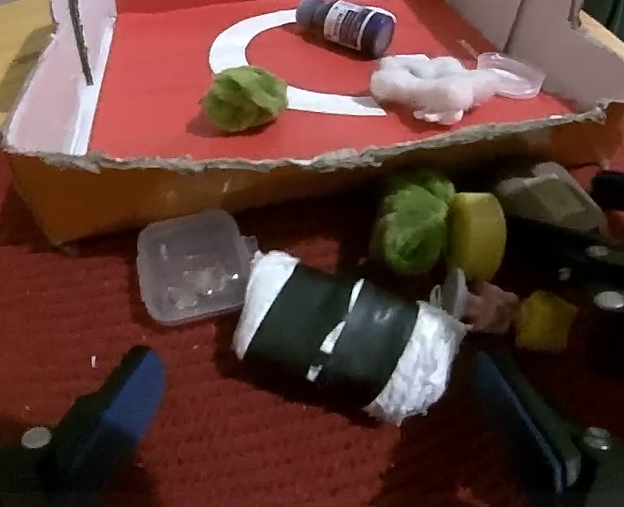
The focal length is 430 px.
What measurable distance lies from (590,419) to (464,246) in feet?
0.248

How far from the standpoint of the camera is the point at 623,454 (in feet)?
0.198

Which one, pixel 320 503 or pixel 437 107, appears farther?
pixel 437 107

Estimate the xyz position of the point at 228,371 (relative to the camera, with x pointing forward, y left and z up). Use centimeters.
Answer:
(12.0, 2.4, -3.4)

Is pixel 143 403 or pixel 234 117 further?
pixel 234 117

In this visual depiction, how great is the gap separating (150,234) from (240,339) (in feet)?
0.156

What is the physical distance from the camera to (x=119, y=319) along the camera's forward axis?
0.412 ft

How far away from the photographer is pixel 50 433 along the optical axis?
0.238 feet

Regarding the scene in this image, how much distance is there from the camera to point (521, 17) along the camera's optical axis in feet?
0.765

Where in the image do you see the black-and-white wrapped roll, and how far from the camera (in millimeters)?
(344,336), 108 millimeters

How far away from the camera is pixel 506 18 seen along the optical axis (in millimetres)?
246

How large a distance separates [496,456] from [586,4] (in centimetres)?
93.6

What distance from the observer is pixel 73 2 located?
16.3 centimetres

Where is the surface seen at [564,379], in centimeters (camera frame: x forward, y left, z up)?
(12.2, -8.5, -4.3)

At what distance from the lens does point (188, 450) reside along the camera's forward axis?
4.13 inches

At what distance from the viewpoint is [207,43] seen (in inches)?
8.95

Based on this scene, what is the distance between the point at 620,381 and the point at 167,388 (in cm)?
15.4

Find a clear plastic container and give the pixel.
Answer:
(194,266)

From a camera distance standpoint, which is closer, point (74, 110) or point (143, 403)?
point (143, 403)
